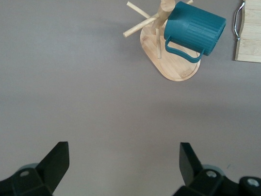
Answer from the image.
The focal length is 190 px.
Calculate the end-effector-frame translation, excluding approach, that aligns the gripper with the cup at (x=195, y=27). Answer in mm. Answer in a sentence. To face the cup at (x=195, y=27) head-on, the hand should translate 116 mm to the right and 144 mm up.
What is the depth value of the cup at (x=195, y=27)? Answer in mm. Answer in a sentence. The estimated depth of the cup at (x=195, y=27) from the camera is 334 mm.
